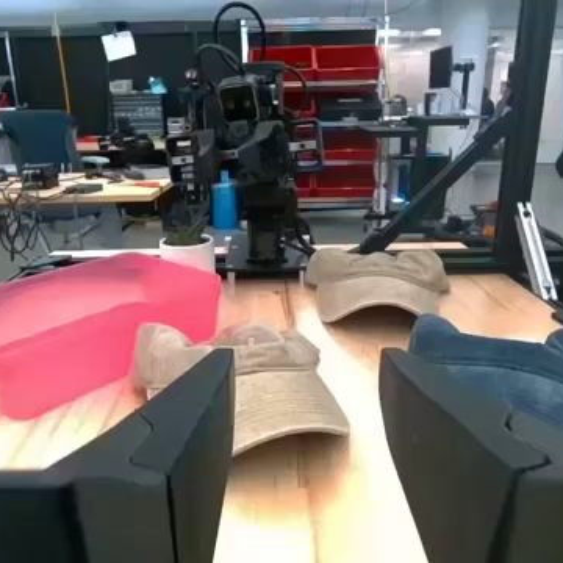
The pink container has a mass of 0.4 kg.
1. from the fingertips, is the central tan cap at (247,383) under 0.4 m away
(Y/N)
Y
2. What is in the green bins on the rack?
The bins on the rack are red, not green, and their contents can't be made out.
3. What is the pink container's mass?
The pink container's mass is 0.4 kg.
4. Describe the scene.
Several caps and a pink translucent container sit on a light wooden table, with dark gripper jaws in the foreground. Behind them are a black robotic device, a small potted plant and a blue bottle. The background looks like a workshop or lab, with desks and a rack of red bins.
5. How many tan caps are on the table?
There are two tan caps on the table.
